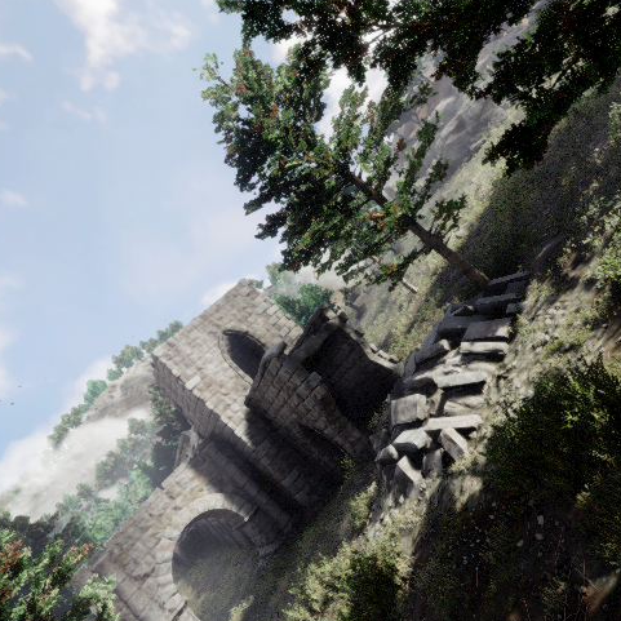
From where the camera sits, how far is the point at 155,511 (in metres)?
17.9

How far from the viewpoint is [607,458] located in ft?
16.4

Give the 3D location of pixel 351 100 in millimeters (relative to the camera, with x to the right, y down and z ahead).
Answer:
(971, -4992, 9463)

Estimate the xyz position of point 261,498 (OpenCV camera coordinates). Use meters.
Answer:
(-2.21, 8.41, 19.18)

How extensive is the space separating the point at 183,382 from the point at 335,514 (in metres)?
8.24

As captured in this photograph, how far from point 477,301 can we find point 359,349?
6.28 m

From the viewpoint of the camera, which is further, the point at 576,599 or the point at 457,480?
the point at 457,480

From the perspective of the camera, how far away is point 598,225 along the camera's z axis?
8471 mm

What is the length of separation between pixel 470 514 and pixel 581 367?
2.90 meters

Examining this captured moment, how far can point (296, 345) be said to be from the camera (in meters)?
19.1

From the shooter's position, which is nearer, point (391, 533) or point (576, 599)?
point (576, 599)

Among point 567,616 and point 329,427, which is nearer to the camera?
point 567,616

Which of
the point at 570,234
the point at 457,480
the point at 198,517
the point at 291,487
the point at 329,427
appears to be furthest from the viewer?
the point at 198,517

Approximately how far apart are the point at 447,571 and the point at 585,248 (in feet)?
22.2

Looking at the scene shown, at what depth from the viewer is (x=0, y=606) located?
4.92 metres

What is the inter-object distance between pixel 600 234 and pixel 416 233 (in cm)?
488

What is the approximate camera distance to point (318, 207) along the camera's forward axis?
42.2ft

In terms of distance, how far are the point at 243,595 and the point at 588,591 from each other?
20.8 m

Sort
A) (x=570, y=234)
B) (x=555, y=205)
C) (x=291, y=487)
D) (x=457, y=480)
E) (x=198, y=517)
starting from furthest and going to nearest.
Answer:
1. (x=198, y=517)
2. (x=291, y=487)
3. (x=555, y=205)
4. (x=570, y=234)
5. (x=457, y=480)

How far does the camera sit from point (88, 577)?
1619 centimetres

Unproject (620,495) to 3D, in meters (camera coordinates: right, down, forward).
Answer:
(3.26, 1.93, 4.45)

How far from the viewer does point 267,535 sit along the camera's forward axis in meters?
18.8

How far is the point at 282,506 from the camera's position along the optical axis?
1957cm
